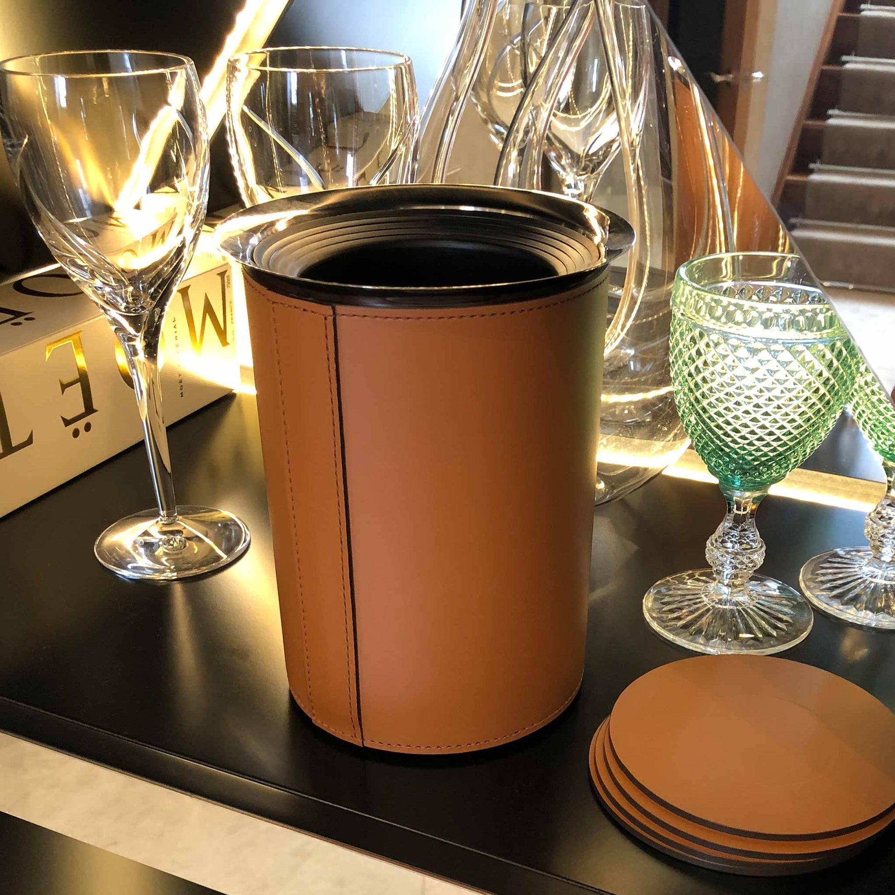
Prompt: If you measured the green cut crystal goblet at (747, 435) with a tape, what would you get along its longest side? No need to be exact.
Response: 170mm

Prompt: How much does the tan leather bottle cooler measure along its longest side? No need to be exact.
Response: 207mm

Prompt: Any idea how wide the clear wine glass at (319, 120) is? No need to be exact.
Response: 91mm

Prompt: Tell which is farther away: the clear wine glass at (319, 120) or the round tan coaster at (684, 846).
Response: the clear wine glass

